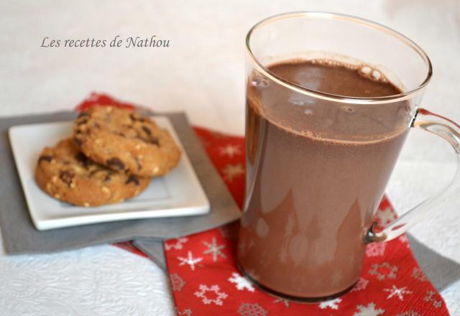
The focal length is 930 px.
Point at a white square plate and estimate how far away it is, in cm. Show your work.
Pixel: (143, 205)
Endpoints: (18, 169), (208, 202)
Apparent span = sqrt((208 - 18)^2 + (202 - 169)^2) = 193 px
Actual span: about 11.8 cm
Depth = focal length * actual span / apparent span = 930 * 11.8 / 193 = 56.9 cm
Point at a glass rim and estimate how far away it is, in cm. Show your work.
Pixel: (333, 95)
Endpoints: (246, 41), (431, 75)
Apparent span = sqrt((431 - 246)^2 + (75 - 41)^2) = 188 px
Actual span: about 9.5 cm
Depth = focal length * actual span / apparent span = 930 * 9.5 / 188 = 47.0 cm
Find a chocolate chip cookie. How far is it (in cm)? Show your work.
Pixel: (83, 178)
Endpoints: (37, 164), (139, 192)
Apparent span = sqrt((139 - 37)^2 + (192 - 164)^2) = 106 px
Actual span: about 6.3 cm
Depth = focal length * actual span / apparent span = 930 * 6.3 / 106 = 55.3 cm
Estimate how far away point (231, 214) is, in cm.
57.6
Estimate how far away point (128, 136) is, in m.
0.57
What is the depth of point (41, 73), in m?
0.74
